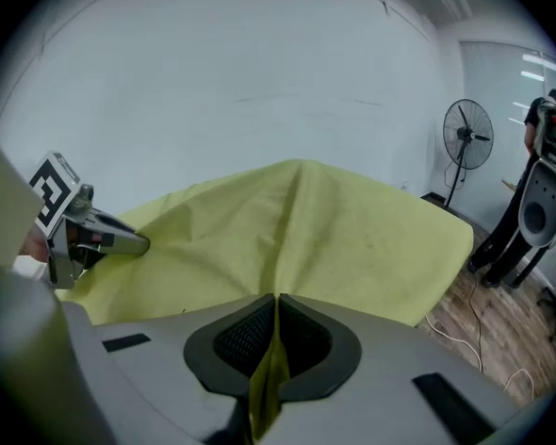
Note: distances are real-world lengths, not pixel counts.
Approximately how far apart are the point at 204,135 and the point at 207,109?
117mm

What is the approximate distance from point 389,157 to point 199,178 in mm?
1384

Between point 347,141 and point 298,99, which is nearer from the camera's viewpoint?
point 298,99

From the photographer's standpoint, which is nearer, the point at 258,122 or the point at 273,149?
the point at 258,122

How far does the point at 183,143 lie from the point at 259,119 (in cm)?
37.4

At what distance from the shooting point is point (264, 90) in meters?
0.53

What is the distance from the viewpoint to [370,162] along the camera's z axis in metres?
0.90

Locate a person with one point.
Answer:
(533, 114)

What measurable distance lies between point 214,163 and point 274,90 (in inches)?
18.04

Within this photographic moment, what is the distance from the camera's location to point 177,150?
21.41 inches

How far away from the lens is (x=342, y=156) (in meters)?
0.82

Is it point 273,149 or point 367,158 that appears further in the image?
point 367,158

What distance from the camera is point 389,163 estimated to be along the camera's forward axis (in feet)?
3.17

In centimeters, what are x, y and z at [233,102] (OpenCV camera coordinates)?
(-20.7, -54.3, 51.9)

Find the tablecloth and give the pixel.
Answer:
(340,236)

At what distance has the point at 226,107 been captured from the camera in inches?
20.62

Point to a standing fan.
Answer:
(467, 136)

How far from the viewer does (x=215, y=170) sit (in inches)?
25.62

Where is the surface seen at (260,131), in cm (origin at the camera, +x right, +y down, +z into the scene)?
(-8.8, -44.3, 62.5)

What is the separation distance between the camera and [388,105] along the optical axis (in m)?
0.70
